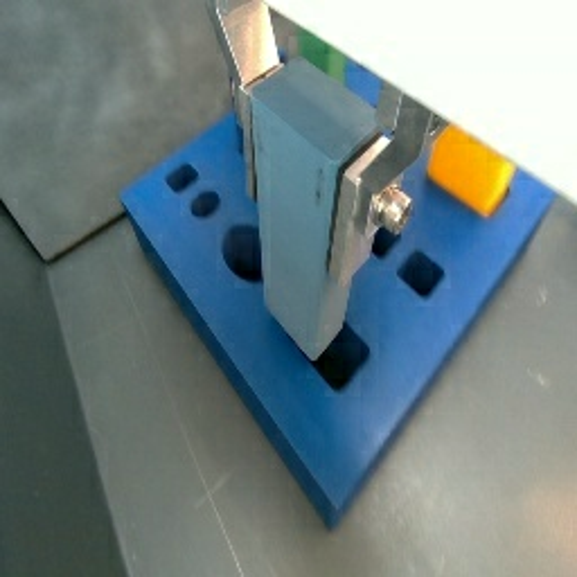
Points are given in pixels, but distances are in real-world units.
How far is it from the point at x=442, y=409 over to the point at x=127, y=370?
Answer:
About 220 millimeters.
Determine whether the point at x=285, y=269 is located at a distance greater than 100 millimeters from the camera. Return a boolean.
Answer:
True
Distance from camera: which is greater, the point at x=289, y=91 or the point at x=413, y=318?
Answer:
The point at x=413, y=318.
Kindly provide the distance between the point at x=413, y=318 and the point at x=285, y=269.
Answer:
About 86 millimeters.
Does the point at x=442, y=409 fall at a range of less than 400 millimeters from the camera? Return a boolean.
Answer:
True
